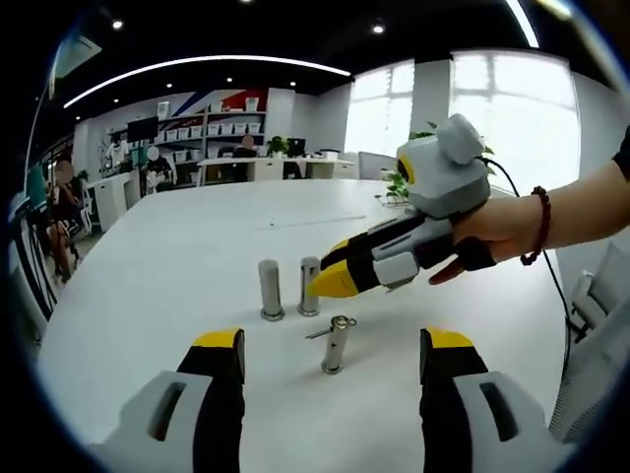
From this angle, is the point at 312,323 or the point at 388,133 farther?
the point at 388,133

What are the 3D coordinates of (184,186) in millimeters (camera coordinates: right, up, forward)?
(-3235, 1197, 3789)

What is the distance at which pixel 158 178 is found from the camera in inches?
118.52

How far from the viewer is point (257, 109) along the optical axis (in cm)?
438.4

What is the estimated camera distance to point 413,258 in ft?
0.484

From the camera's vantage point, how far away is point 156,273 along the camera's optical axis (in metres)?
0.239

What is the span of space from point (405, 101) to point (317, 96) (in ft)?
11.214

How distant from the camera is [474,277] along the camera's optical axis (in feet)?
1.037

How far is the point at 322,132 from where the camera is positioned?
199.01 inches

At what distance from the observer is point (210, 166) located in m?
3.980

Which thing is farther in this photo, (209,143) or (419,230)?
(209,143)

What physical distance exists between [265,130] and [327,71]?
85.92 inches

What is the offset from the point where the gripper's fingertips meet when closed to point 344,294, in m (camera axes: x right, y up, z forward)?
(0.011, 0.011, 0.065)

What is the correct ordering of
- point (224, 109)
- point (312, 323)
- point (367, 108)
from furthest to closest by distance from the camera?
point (224, 109) → point (367, 108) → point (312, 323)

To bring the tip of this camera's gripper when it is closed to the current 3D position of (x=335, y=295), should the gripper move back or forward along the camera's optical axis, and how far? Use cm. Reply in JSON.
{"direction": "forward", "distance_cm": 6.7}

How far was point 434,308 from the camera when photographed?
9.49 inches

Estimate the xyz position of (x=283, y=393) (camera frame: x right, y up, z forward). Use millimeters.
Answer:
(-36, -124, 133)

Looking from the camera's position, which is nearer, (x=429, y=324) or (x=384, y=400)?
(x=384, y=400)

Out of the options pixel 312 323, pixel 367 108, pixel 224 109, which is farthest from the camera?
pixel 224 109

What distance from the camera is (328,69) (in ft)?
10.460

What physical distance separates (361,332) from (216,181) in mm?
4731

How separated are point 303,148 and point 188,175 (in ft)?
9.627

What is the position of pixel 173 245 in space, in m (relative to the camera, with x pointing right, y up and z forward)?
(-0.297, -0.012, 0.322)

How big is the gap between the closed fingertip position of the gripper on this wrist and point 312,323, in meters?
0.102

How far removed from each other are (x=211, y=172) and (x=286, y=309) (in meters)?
4.879

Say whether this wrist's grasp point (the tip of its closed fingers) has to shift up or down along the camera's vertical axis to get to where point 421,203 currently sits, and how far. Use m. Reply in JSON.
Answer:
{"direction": "up", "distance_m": 0.089}

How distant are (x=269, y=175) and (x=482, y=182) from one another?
292.1 centimetres
